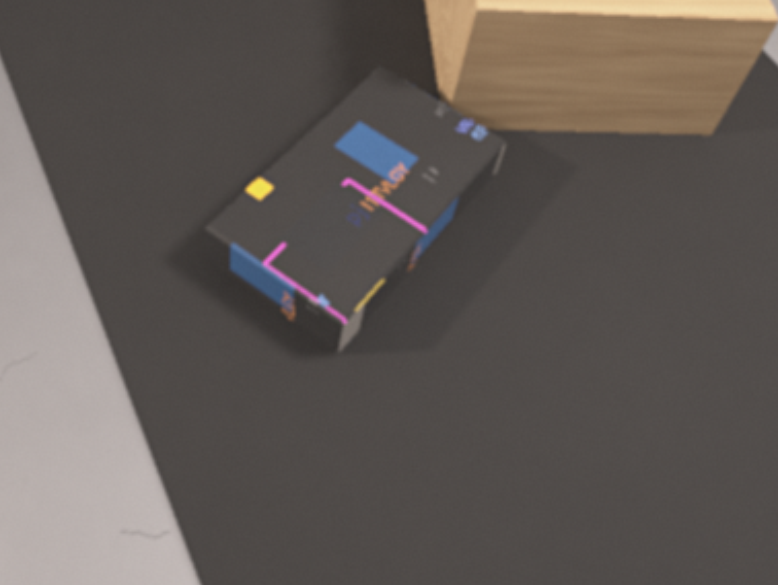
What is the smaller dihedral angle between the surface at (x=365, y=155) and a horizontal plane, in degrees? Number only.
0
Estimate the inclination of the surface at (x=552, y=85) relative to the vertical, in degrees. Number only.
0
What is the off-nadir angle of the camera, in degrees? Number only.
33
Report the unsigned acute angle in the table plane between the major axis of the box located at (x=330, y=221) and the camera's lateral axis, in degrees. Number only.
55
